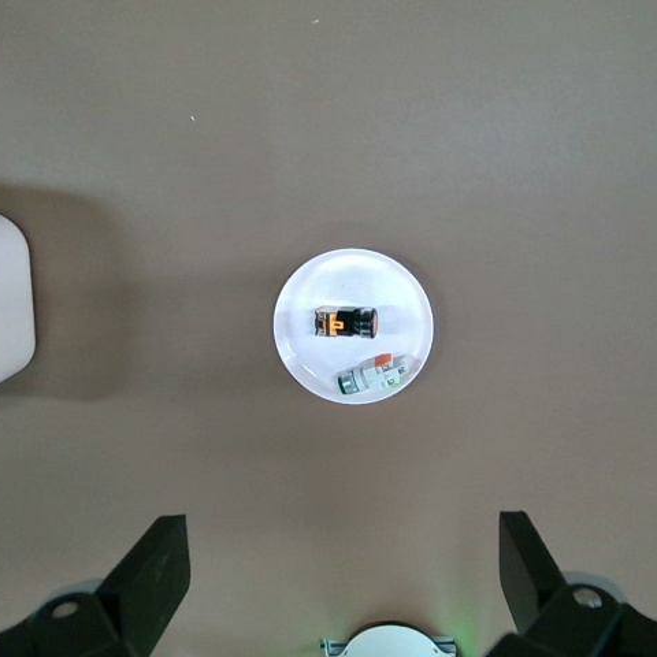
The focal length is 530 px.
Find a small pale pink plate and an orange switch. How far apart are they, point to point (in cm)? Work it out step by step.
Small pale pink plate: pixel (348, 279), depth ≈ 61.1 cm
Orange switch: pixel (348, 323), depth ≈ 59.0 cm
Difference across the image ≈ 5.1 cm
Depth difference = 61.1 - 59.0 = 2.1 cm
Distance = √(difference across the image² + depth difference²) = √(5.1² + 2.1²) = 5.5 cm
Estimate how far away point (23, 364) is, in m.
0.630
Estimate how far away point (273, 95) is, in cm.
57.0
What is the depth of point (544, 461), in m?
0.662
